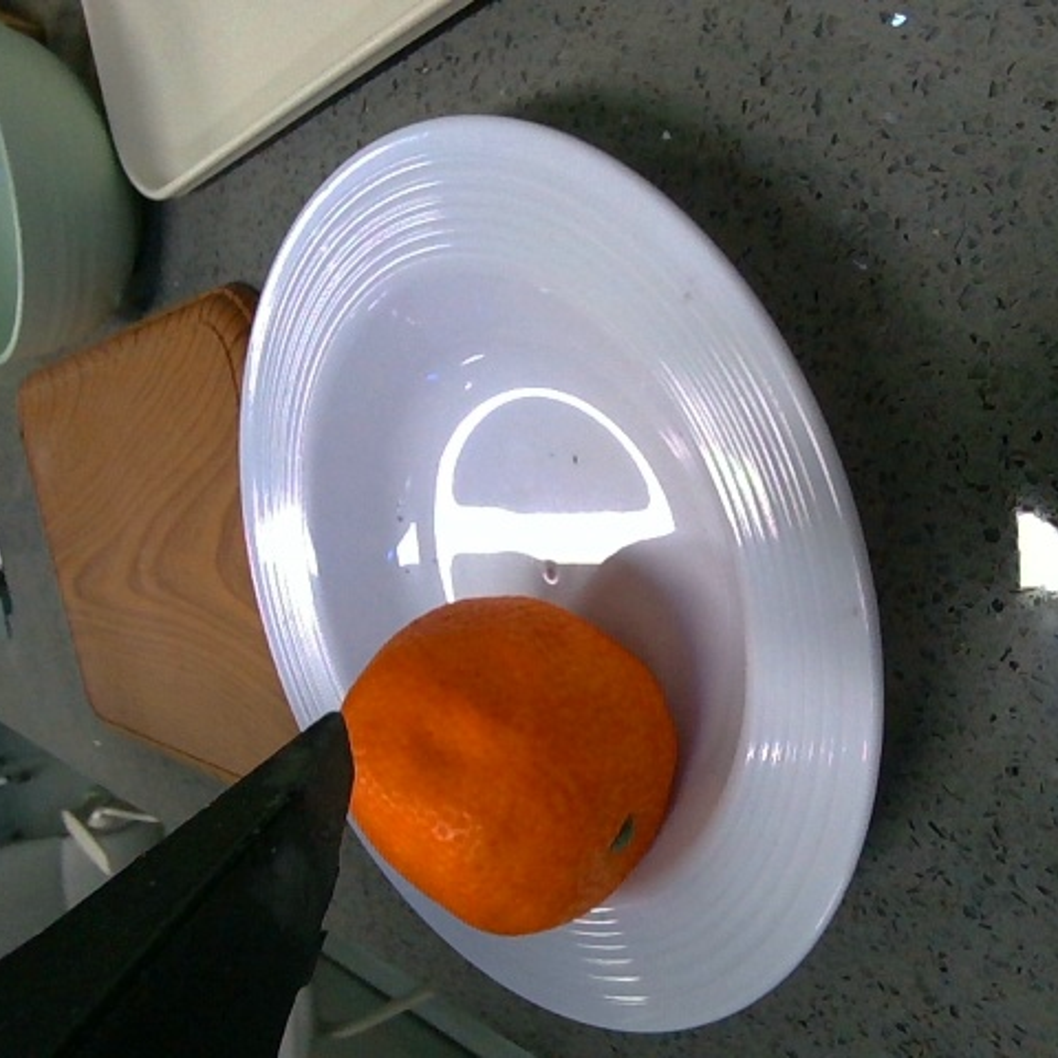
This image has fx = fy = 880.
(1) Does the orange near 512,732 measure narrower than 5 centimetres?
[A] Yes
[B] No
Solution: B
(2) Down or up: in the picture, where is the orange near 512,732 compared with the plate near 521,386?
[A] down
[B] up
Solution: A
